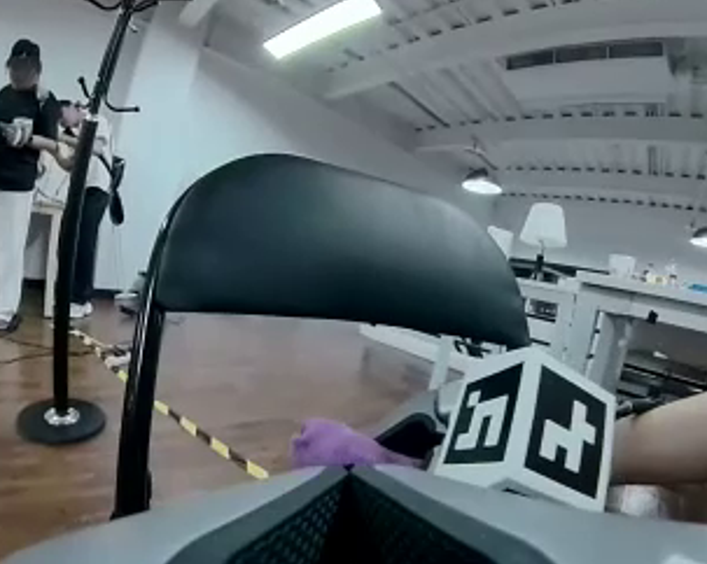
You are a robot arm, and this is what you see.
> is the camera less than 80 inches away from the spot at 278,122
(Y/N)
N
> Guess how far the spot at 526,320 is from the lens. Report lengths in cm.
The spot at 526,320 has a depth from the camera of 43.9 centimetres.
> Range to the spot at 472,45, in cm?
From where the picture was taken, the spot at 472,45 is about 266.8 centimetres away.
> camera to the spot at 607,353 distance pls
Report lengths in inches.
The depth of the spot at 607,353 is 41.2 inches.
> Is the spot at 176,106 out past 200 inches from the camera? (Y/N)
N
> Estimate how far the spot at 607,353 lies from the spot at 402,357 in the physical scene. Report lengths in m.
The estimated distance from the spot at 607,353 to the spot at 402,357 is 1.863 metres.
